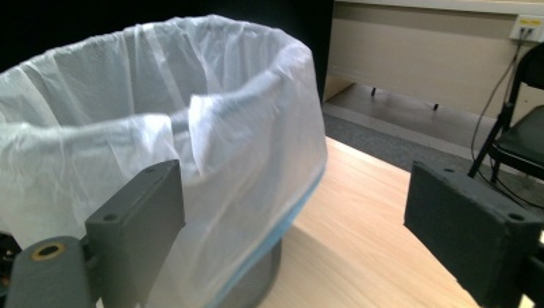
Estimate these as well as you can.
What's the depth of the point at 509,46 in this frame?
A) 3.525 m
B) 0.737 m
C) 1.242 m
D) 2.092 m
C
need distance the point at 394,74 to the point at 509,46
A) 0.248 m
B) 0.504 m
B
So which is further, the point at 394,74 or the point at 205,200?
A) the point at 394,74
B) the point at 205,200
A
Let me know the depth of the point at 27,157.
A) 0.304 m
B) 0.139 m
B
